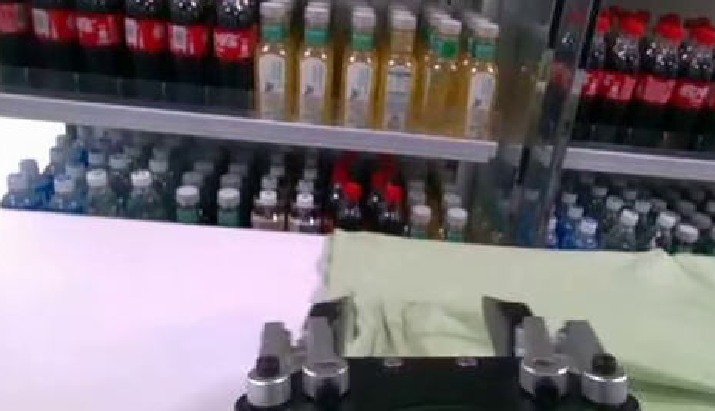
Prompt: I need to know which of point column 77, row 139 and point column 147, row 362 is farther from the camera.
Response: Point column 77, row 139.

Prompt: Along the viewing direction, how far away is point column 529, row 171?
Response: 817 millimeters.

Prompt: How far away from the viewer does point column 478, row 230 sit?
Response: 983 millimeters.

